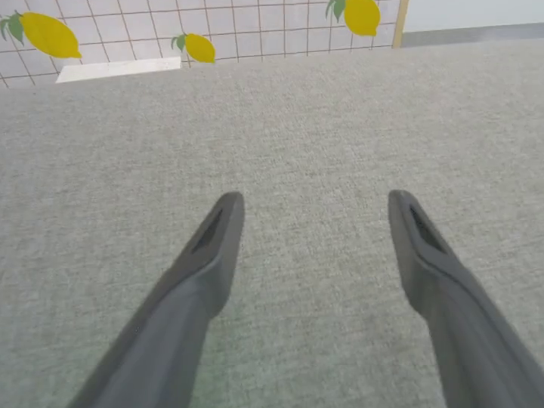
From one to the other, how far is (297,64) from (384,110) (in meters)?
0.08

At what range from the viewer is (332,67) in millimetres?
248

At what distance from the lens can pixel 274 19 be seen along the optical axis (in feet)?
2.31

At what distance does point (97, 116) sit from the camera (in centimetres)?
21.5

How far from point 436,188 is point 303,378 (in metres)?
0.10

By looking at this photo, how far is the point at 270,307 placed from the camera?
12.6 centimetres

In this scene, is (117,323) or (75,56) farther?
(75,56)

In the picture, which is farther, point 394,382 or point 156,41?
point 156,41

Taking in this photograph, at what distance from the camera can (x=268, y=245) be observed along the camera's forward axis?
0.471 ft

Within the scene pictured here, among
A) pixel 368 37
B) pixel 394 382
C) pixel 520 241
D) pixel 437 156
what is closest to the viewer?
pixel 394 382

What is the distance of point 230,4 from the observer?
26.46 inches

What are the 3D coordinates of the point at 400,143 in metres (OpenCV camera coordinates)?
(0.065, -0.031, 0.182)

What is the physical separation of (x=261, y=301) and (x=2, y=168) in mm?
149

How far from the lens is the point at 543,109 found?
0.655 ft

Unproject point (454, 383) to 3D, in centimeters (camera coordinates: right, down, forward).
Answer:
(3.6, 3.5, 7.1)

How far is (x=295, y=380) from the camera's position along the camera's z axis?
111 millimetres

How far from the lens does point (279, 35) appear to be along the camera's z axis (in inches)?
28.70

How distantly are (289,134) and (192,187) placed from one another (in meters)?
0.06

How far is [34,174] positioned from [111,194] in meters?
0.04

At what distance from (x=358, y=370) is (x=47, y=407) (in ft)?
0.29

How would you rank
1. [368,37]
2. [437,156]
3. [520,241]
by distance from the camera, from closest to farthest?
[520,241] → [437,156] → [368,37]

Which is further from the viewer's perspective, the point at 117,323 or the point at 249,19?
the point at 249,19

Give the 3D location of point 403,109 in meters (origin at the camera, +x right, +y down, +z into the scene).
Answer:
(0.076, -0.055, 0.206)
